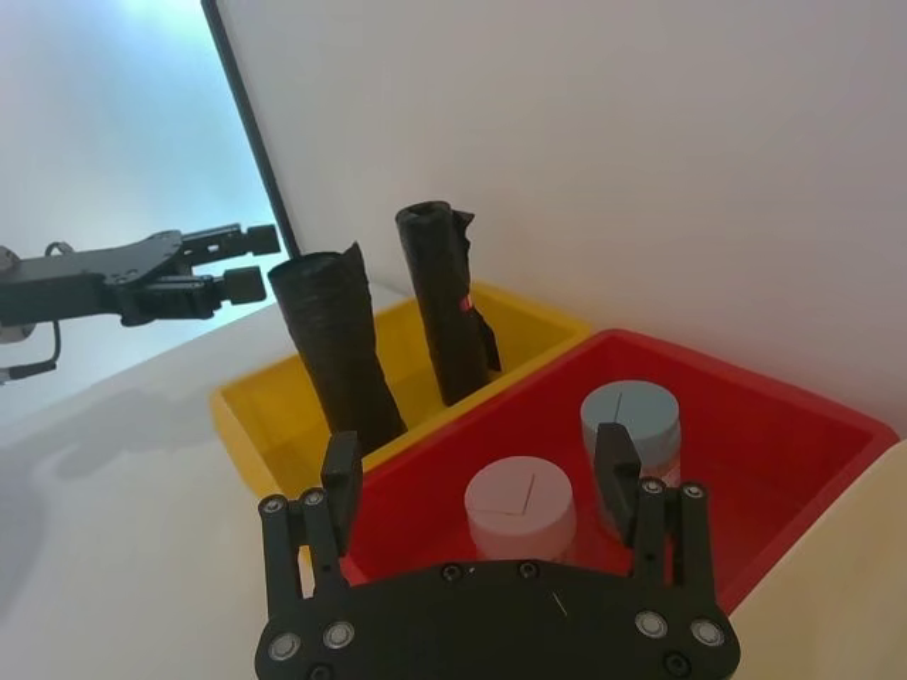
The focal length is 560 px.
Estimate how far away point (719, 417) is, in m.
0.325
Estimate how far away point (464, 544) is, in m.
0.332
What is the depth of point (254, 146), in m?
0.886
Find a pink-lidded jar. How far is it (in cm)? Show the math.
Pixel: (520, 499)
Edge pixels: (465, 509), (574, 509)
Size in the image = 574 - 465 = 109 px
Real size ~ 4.8 cm
Depth = focal length * real size / size in the image = 560 * 4.8 / 109 = 24.7 cm
